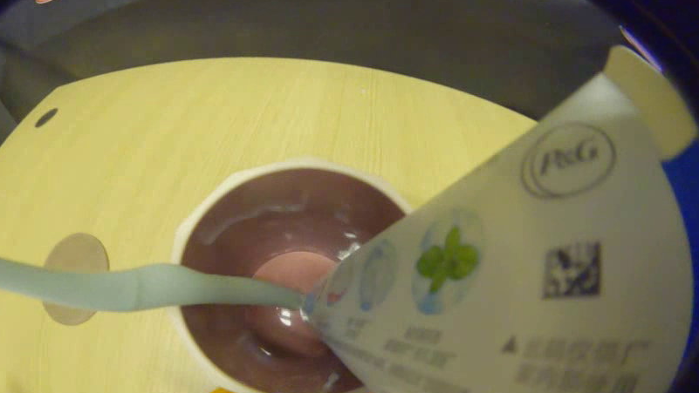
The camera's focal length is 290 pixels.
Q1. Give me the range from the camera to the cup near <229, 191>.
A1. about 9.5 centimetres

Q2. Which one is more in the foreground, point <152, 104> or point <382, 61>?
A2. point <152, 104>

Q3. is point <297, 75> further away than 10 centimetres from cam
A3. yes

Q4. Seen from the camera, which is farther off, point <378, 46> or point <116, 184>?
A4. point <378, 46>

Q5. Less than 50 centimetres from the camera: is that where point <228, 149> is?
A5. yes

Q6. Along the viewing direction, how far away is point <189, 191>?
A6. about 22.7 centimetres

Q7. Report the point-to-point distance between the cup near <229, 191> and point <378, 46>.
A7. about 34.7 centimetres

